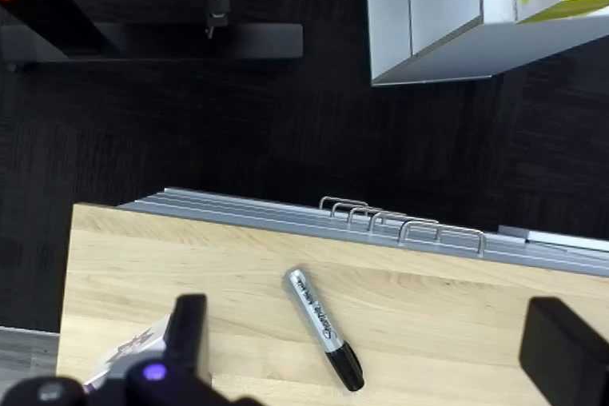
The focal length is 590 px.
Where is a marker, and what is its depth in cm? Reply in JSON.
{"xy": [340, 355], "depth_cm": 58.0}
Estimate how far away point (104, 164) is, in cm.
142.5
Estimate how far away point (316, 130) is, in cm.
143.6
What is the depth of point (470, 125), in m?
1.458
